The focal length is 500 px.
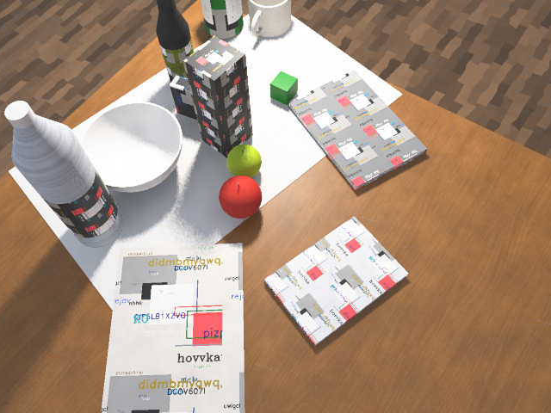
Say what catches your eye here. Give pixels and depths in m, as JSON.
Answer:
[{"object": "box", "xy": [220, 95], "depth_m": 0.780}, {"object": "bowl", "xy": [133, 145], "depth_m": 0.936}, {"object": "mug", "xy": [269, 17], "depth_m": 1.029}, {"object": "bottle", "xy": [64, 176], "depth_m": 0.659}]

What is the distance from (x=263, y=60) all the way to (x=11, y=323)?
686 millimetres

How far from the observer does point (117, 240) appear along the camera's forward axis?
33.38 inches

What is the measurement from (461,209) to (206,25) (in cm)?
63.7

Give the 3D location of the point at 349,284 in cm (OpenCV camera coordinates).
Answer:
(11.7, 12.3, 79.5)

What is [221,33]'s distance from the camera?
1.057 meters

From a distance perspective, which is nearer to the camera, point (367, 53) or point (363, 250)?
point (363, 250)

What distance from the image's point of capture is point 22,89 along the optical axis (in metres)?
1.832

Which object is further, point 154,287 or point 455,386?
point 154,287

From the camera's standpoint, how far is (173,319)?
78.0 centimetres

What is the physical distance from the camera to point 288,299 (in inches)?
30.87

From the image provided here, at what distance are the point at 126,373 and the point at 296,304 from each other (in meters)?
0.279

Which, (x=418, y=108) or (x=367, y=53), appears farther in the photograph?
(x=367, y=53)

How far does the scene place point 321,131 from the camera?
36.80 inches

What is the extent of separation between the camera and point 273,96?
38.82 inches

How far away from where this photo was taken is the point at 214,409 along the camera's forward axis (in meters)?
0.717

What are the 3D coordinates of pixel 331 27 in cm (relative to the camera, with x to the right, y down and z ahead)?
(21.7, -69.5, 195.2)

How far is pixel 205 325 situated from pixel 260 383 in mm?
121
